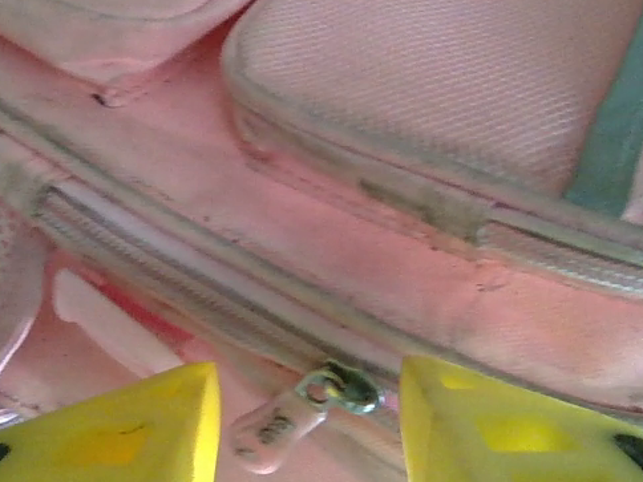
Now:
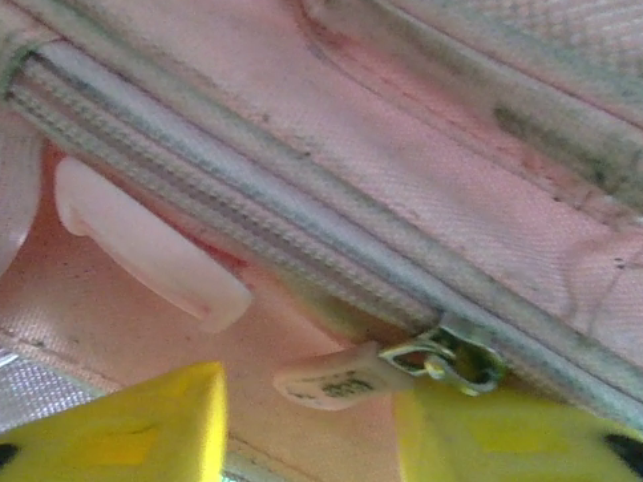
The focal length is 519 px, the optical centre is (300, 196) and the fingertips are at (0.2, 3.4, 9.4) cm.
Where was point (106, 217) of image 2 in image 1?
[89, 308]
